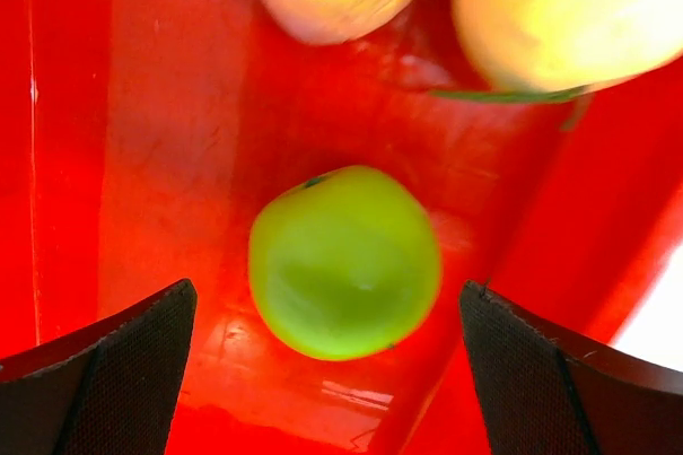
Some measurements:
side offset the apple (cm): 0.8 to the right
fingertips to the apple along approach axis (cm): 2.1
